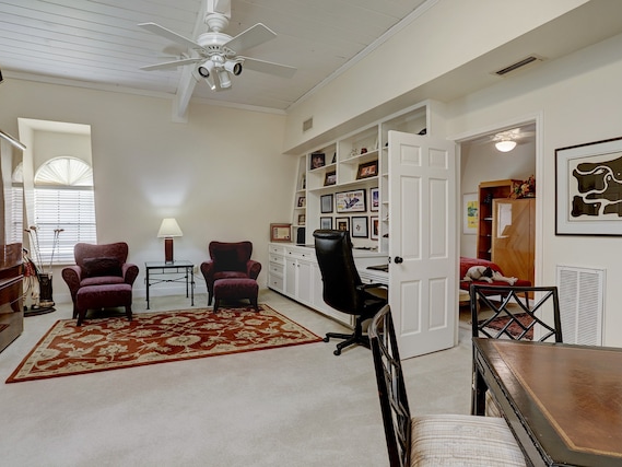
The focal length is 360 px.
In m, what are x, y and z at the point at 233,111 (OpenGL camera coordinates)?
(-1.27, 2.00, -5.78)

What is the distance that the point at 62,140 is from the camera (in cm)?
502

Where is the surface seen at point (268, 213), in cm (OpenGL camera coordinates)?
(-74, 34, -611)

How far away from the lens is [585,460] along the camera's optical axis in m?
0.71

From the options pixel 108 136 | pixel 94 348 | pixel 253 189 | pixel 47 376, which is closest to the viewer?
pixel 47 376

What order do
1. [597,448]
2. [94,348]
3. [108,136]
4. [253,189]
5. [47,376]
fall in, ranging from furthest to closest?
[253,189]
[108,136]
[94,348]
[47,376]
[597,448]

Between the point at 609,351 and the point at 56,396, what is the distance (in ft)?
9.81

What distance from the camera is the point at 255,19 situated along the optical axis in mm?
3230

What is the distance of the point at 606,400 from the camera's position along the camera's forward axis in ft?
3.16

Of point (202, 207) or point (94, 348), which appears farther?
point (202, 207)

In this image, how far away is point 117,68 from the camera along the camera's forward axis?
4293mm

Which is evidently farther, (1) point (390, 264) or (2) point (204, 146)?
(2) point (204, 146)

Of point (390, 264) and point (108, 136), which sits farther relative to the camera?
point (108, 136)

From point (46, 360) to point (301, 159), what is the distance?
461 centimetres

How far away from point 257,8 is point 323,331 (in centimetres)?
315

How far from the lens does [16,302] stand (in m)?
3.43

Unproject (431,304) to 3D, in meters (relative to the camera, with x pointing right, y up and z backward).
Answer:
(1.08, -0.64, -3.27)

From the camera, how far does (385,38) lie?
351cm

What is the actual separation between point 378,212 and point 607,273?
2.28m

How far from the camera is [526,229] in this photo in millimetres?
5894

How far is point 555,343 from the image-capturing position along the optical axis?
1420 millimetres

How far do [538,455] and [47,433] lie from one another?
2.30 metres

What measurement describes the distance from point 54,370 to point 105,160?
10.7ft
